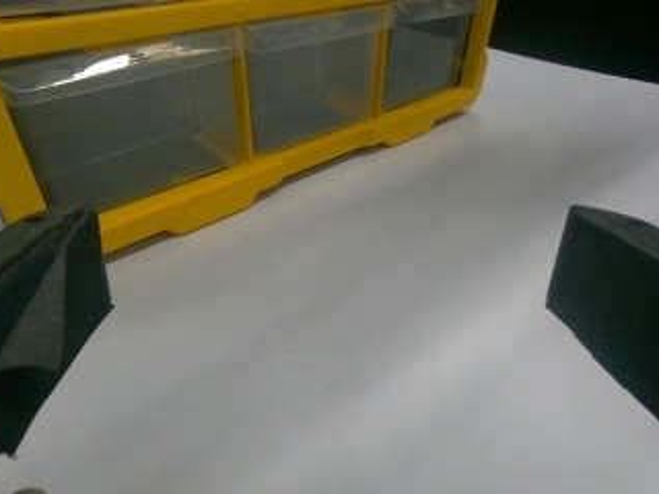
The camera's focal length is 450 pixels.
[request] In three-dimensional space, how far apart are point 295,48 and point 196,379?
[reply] It's about 20.1 cm.
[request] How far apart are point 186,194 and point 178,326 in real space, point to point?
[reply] It comes to 8.4 cm.
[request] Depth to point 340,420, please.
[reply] The depth is 17.2 cm.
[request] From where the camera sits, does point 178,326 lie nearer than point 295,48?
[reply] Yes.
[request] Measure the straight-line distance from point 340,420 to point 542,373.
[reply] It comes to 9.0 cm.
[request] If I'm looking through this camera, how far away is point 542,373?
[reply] It's roughly 19.4 cm from the lens.
